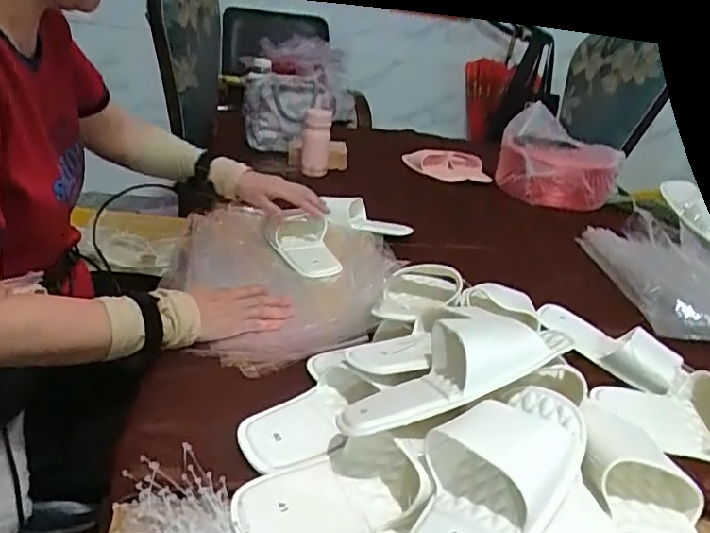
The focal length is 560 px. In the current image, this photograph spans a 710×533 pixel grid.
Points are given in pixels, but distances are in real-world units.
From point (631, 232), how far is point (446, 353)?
0.818 m

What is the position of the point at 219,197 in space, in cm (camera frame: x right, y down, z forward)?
(-24.6, -12.6, 102.2)

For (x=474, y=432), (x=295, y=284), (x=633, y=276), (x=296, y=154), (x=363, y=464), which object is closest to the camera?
(x=474, y=432)

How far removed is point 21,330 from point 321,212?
54.7 cm

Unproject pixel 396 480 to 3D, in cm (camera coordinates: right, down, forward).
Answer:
(3.8, 19.8, 52.3)

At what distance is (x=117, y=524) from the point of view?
1.446ft

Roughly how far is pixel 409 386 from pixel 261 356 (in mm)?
217

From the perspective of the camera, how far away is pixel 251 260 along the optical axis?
940 millimetres

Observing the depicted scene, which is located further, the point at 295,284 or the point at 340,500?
the point at 295,284

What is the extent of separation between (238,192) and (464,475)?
2.286 ft

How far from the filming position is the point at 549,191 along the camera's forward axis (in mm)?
1492

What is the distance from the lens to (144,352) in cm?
63.8

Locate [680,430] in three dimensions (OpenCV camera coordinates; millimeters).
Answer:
(371, 187, 644)

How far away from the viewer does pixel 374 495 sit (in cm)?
50.0

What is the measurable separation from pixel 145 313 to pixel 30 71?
0.289m

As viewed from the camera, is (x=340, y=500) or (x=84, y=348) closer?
(x=340, y=500)

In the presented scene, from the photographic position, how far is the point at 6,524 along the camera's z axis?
60.0 cm

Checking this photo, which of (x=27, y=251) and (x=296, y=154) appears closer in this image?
(x=27, y=251)

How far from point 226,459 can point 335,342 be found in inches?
8.18

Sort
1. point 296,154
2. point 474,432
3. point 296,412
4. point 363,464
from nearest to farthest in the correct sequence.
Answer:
point 474,432 → point 363,464 → point 296,412 → point 296,154

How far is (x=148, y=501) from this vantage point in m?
0.455

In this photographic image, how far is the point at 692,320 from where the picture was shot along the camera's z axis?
89.1 centimetres

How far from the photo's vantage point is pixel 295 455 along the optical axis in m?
0.532
